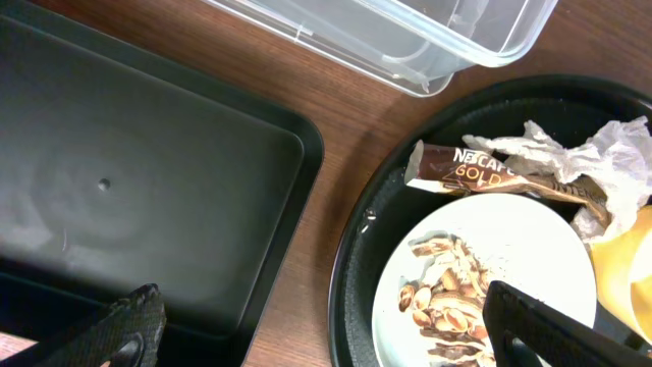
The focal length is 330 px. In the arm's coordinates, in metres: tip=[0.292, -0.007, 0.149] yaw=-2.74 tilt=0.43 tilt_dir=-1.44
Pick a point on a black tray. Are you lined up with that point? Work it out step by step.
Black tray: at (159, 166)
Spot straight below the gripper: (300, 220)
Error right in the image ≈ -0.101 m
Error up in the image ≈ 0.038 m
Image right, in the arm's axes = (cos(yaw), sin(yaw)) = (cos(-2.74), sin(-2.74)) = (-0.920, -0.391)
Image up, in the arm's axes = (-sin(yaw), cos(yaw)) = (0.391, -0.920)
Move = error right × image right + error up × image up = -0.101 × (-0.920, -0.391) + 0.038 × (0.391, -0.920) = (0.108, 0.005) m
Goal = tip + move = (0.292, -0.007) + (0.108, 0.005) = (0.400, -0.002) m
Length of the move = √(0.108² + 0.005²) = 0.108 m
Lined up (within 0.02 m)? 0.108 ≥ 0.02, so no
